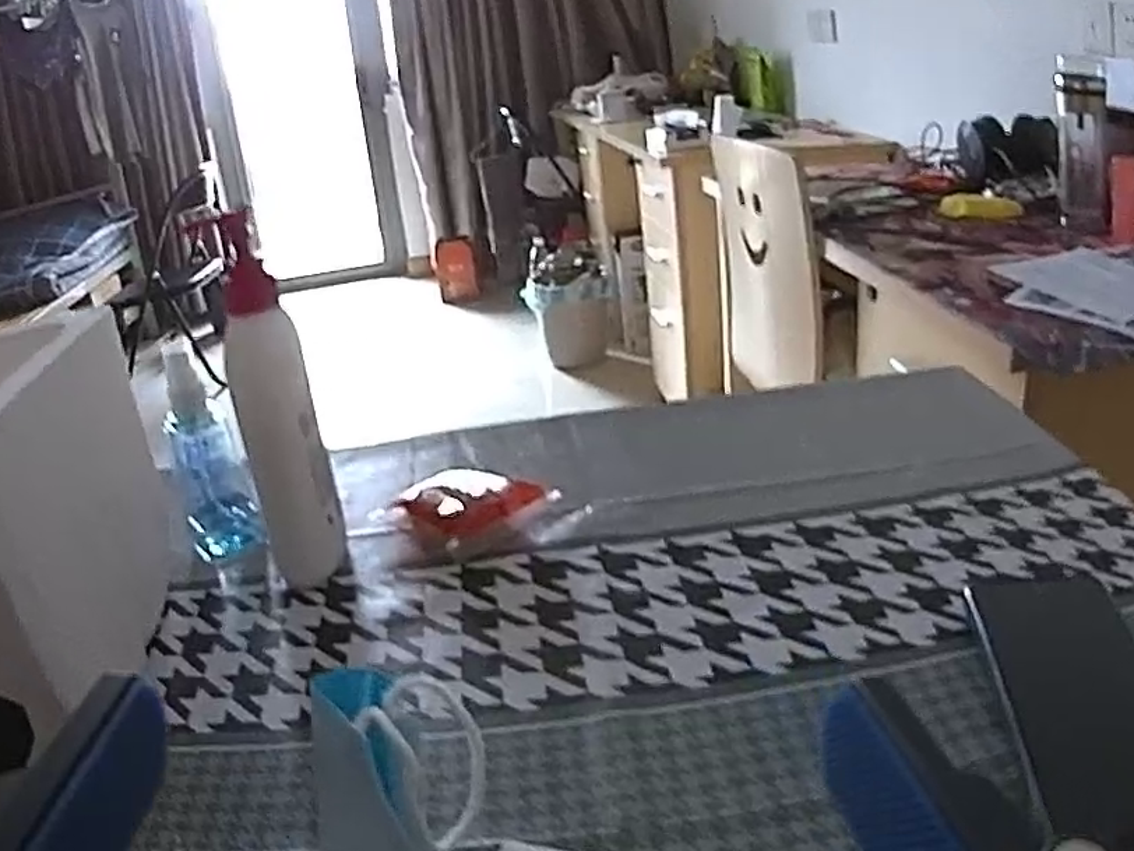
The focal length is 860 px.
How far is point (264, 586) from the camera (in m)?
0.453
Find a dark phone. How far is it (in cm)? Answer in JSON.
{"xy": [1092, 724], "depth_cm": 25.7}
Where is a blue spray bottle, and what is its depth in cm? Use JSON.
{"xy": [212, 473], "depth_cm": 46.3}
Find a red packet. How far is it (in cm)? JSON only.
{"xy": [471, 507], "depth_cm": 45.0}
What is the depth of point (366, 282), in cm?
393.4
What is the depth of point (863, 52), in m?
1.787
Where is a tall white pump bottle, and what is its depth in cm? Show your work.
Position in the image: (282, 417)
Opposite edges: (226, 214), (318, 587)
Size in the image = sqrt((318 - 226)^2 + (587 - 214)^2) = 384 px
Actual size ≈ 19.7 cm
Distance = focal length * actual size / size in the image = 860 * 19.7 / 384 = 44.1 cm
